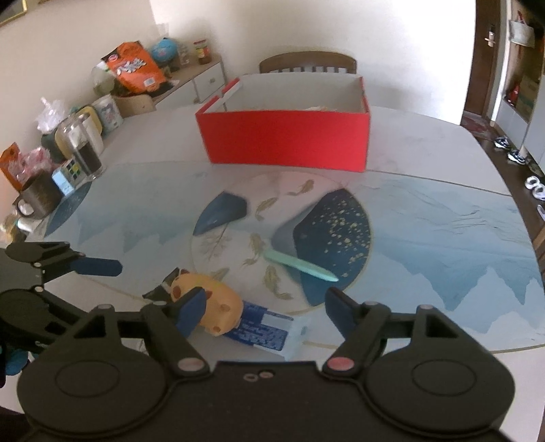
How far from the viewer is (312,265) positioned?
0.927ft

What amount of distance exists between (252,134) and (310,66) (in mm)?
886

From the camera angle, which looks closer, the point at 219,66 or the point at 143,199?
the point at 143,199

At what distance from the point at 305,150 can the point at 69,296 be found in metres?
0.45

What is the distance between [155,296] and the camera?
0.858 ft

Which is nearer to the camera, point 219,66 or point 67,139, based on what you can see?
point 67,139

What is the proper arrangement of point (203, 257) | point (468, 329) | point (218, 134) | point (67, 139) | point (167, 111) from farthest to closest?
point (167, 111), point (67, 139), point (218, 134), point (203, 257), point (468, 329)

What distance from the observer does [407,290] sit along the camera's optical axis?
25.2 centimetres

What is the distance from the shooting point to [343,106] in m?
0.49

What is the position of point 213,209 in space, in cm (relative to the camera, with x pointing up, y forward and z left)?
(3.3, 37.6, 8.1)

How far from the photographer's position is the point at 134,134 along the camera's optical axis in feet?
2.11

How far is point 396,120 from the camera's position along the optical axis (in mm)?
493

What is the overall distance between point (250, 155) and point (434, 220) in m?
0.32

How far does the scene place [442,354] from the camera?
0.05 m

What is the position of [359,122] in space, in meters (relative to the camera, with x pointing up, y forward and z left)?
(0.155, 0.317, -0.130)

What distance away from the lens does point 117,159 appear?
558mm

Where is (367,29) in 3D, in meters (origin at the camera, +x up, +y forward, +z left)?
(0.907, 0.792, -0.449)

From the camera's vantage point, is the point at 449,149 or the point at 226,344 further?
the point at 449,149

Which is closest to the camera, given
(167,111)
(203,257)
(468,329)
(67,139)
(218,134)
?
(468,329)

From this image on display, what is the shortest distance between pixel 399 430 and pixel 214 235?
327 mm

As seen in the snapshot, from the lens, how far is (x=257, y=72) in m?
1.12

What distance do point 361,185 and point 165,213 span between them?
1.034 ft

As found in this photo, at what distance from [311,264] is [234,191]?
0.601 feet
